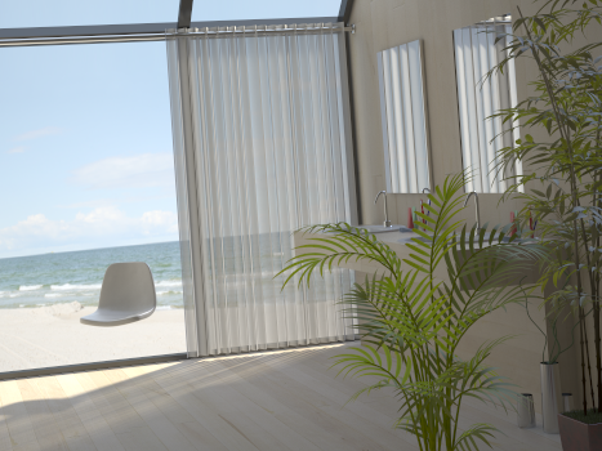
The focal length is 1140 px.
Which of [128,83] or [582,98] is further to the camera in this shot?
[128,83]

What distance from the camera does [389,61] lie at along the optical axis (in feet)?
22.5

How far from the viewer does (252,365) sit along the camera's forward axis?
6.97 m

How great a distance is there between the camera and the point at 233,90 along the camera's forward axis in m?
7.26

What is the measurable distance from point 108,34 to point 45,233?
10409 mm

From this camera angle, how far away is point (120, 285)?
6.88 meters

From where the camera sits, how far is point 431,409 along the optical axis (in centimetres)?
349

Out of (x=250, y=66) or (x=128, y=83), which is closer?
(x=250, y=66)

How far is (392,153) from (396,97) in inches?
14.1

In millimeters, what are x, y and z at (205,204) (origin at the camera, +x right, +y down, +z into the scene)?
(-603, -135, 7184)

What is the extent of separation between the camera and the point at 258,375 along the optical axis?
661cm

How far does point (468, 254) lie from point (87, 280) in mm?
12859

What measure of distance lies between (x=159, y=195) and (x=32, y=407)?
37.4ft

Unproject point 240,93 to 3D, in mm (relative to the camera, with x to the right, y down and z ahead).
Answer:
(-389, -848, 7276)

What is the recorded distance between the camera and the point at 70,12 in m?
17.0

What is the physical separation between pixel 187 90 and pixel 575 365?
3.11 metres

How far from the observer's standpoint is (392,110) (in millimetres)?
6884

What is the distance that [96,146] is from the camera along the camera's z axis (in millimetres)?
17162

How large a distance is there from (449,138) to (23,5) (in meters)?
12.1

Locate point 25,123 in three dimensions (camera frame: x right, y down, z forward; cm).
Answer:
(-416, -154, 1693)

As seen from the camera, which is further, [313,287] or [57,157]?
[57,157]

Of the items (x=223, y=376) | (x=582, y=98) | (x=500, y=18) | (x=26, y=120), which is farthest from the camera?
(x=26, y=120)

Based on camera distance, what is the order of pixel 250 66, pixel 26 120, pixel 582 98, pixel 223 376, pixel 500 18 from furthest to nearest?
pixel 26 120 → pixel 250 66 → pixel 223 376 → pixel 500 18 → pixel 582 98
